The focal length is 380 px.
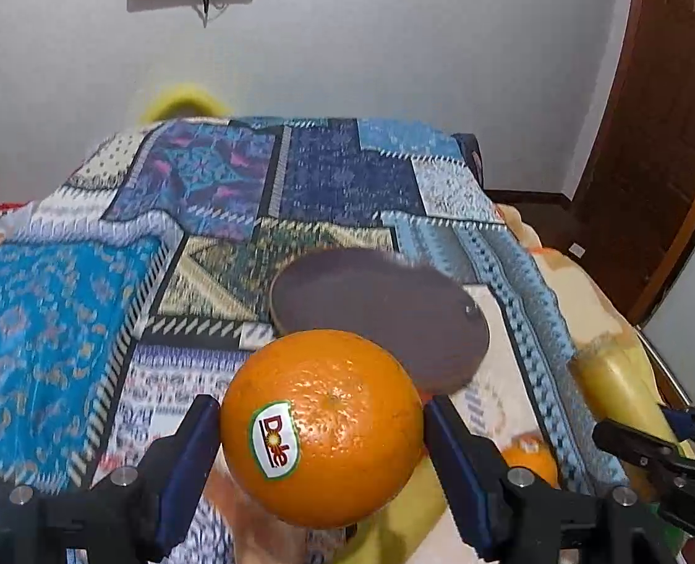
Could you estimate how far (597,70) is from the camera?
5.038 ft

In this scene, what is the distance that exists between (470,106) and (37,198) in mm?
1828

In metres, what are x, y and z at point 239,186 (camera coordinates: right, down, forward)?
(-0.141, -0.127, 0.479)

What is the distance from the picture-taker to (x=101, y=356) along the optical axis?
0.232 m

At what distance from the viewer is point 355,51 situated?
1.202 metres

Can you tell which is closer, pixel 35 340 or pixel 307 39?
pixel 35 340

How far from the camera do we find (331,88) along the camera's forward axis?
4.172ft

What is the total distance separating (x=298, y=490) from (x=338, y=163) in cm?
52.9

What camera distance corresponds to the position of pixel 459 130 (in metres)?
1.565

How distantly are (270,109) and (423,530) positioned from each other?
1.355 metres

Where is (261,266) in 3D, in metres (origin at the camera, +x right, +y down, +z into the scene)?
(-0.087, -0.016, 0.379)

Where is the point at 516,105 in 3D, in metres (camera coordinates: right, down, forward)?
(0.819, -0.854, 1.559)

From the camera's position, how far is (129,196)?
400 mm

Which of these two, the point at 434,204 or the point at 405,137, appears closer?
the point at 434,204

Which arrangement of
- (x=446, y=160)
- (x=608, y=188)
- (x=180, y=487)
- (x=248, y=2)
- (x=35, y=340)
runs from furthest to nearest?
1. (x=608, y=188)
2. (x=248, y=2)
3. (x=446, y=160)
4. (x=35, y=340)
5. (x=180, y=487)

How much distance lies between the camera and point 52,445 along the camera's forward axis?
179mm

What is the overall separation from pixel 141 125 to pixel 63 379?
3.905 feet

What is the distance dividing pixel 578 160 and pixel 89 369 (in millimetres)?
2430

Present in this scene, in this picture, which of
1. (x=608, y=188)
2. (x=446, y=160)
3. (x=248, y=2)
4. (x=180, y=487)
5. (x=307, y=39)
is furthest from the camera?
(x=608, y=188)

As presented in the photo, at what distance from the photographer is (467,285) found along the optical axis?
400mm

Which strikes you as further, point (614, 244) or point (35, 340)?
point (614, 244)

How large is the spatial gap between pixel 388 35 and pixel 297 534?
1474 millimetres

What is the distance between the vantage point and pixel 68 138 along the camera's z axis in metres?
1.006
